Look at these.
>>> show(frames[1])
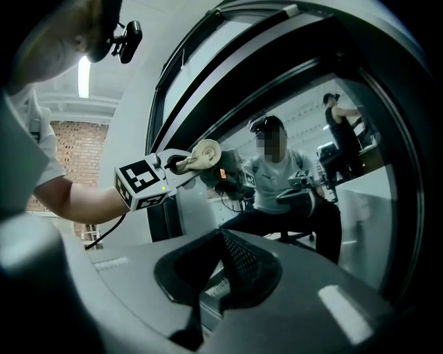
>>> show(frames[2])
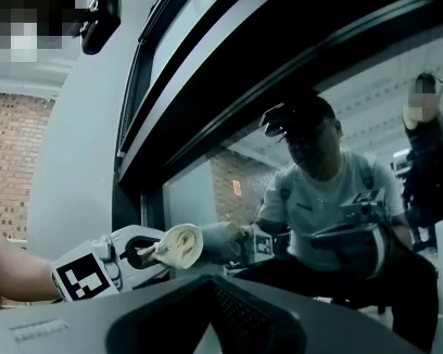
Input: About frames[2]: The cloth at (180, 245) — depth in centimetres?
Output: 22.0 cm
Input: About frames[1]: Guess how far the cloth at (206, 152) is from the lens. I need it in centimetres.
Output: 22.3 cm
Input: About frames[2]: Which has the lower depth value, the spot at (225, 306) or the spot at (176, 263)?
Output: the spot at (225, 306)
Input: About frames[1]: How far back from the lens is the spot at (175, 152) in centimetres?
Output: 21.4 cm
